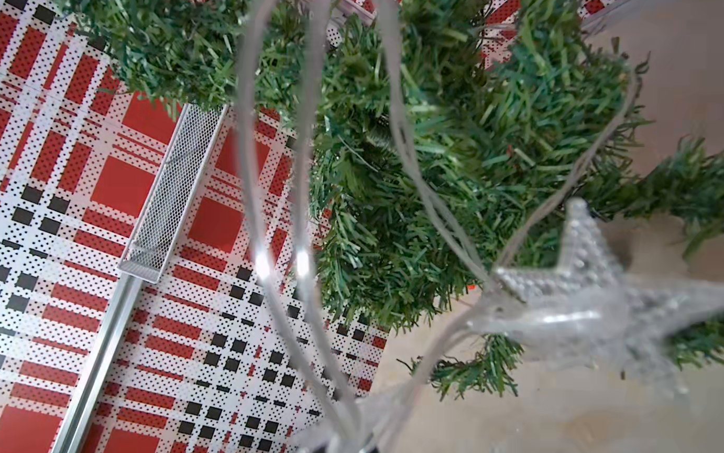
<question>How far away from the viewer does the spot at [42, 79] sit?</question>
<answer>19.2 in</answer>
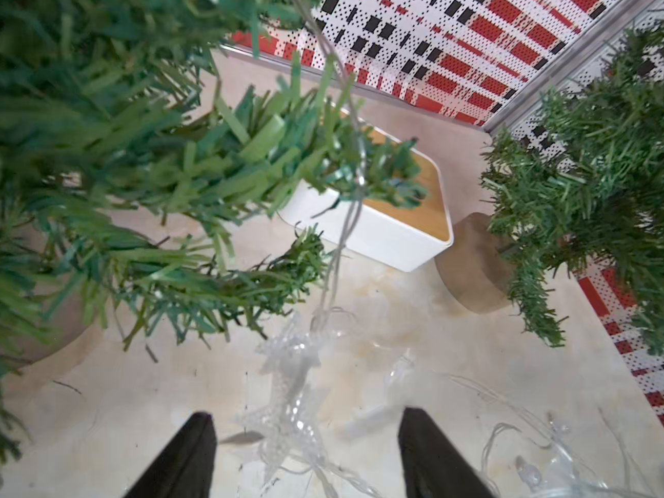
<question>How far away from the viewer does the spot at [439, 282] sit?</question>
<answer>16.7 in</answer>
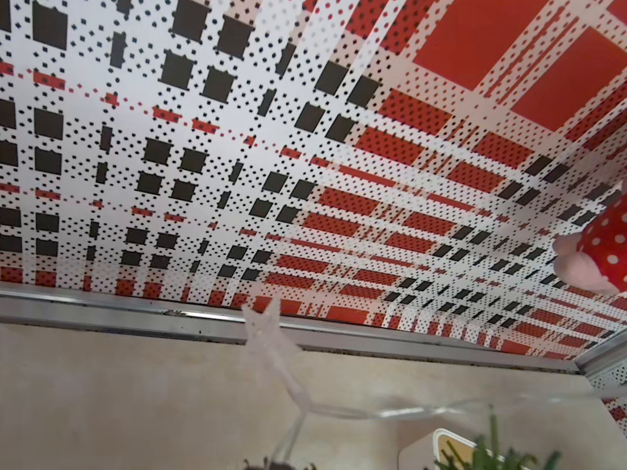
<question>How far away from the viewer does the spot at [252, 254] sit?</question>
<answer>17.2 in</answer>
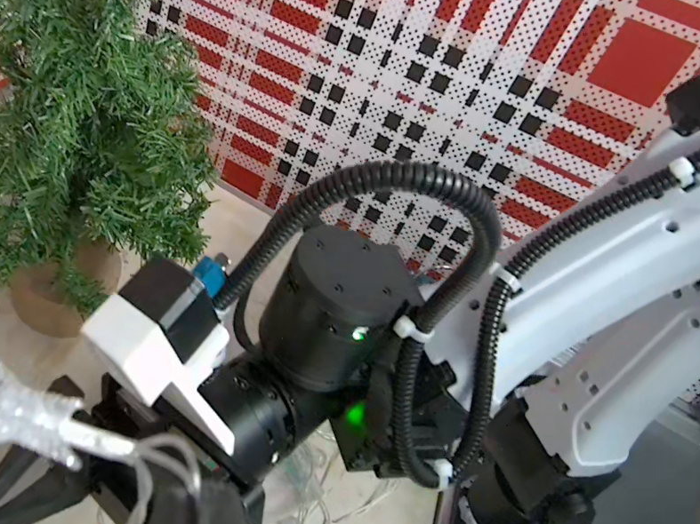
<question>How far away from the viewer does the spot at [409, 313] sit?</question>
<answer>12.4 in</answer>
